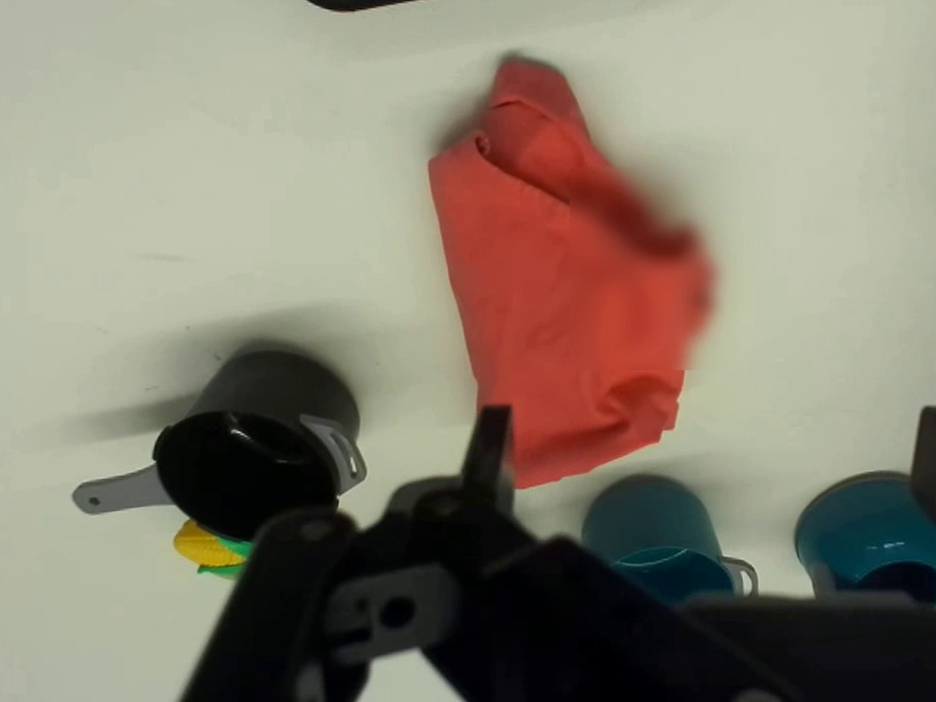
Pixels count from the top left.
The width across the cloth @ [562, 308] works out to 15 cm.
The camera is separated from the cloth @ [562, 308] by 43 cm.
